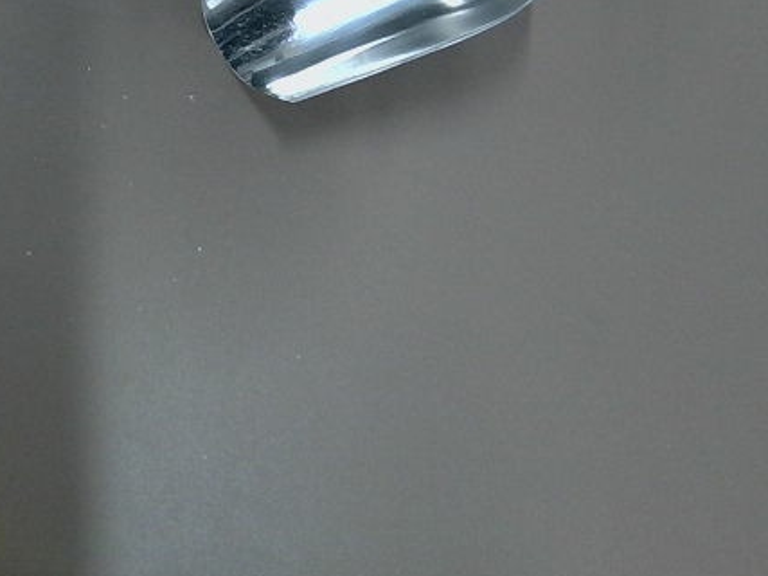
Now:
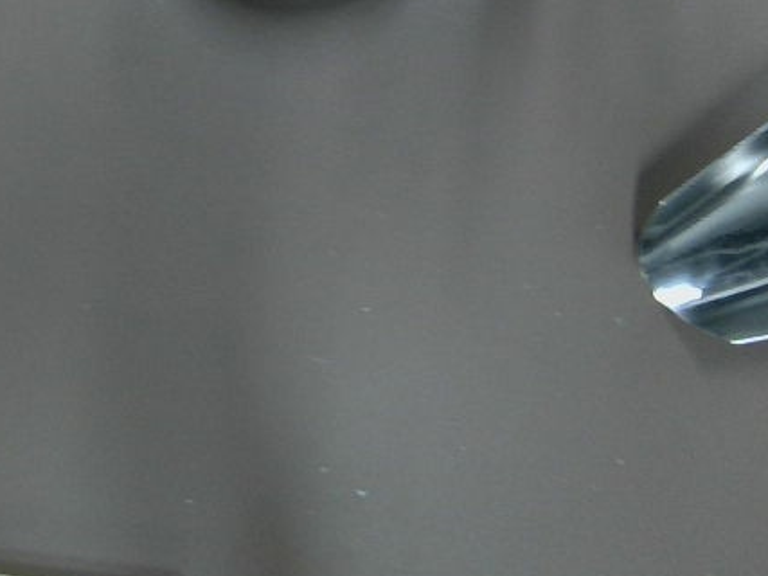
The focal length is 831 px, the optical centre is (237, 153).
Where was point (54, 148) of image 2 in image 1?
out of view
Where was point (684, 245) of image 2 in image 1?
[241, 3]
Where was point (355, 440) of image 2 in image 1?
out of view
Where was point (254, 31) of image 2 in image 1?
out of view
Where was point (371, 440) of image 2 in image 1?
out of view
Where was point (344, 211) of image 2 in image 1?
out of view
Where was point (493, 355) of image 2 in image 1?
[57, 149]
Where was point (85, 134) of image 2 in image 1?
out of view
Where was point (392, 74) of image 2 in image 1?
out of view
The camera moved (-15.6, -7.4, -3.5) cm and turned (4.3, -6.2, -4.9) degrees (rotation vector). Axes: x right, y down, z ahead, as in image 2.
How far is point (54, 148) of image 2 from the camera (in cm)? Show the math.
Same point in image 1: out of view, so can't triangulate
Depth ≈ 40.6 cm
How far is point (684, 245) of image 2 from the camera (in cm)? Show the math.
Same point in image 1: (241, 3)
Lens distortion: small
Corrected for the turn = (241, 3) rotated by (-4.3, 6.2, 4.9) degrees = (341, 71)
Shift in x = 341 − 684 = -343 px
Pixels from centre = 341 − 237 = 104 px
Depth = (focal length × move right − pixels from centre × move ahead) / shift = (831 × (-15.6) − 104 × (-3.5)) / (-343) = (-12963.6 − (-364)) / (-343) = -12599.6 / (-343) = 36.7 cm
